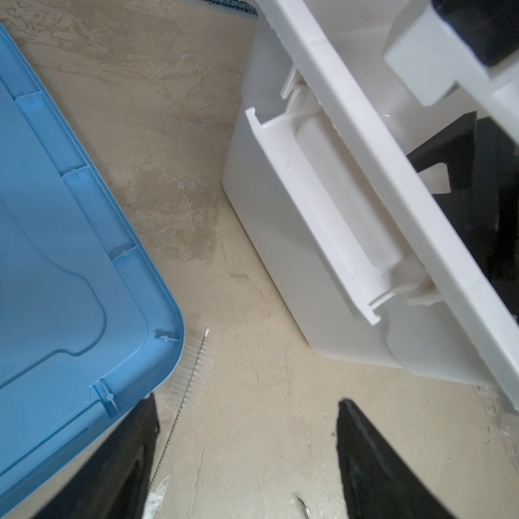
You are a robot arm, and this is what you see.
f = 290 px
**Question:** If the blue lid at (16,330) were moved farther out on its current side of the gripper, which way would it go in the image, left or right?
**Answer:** left

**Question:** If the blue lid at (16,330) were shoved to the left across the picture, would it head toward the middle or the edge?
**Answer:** the edge

